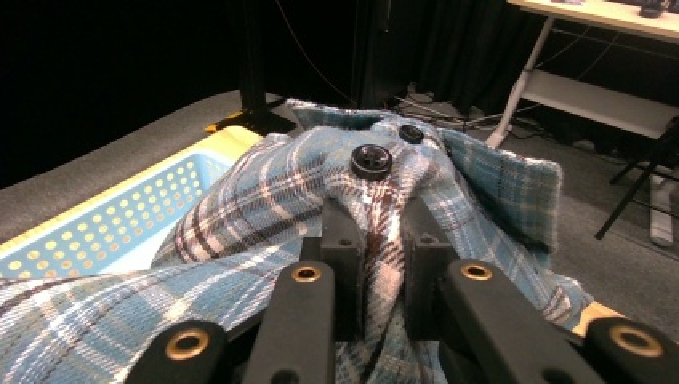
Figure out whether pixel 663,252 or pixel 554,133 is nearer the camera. pixel 663,252
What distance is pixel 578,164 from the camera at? 1.76 meters
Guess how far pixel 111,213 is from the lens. 0.38 meters
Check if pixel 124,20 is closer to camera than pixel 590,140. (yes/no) yes
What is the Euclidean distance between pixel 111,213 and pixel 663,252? 1.81 meters
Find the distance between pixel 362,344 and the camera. 0.08 meters
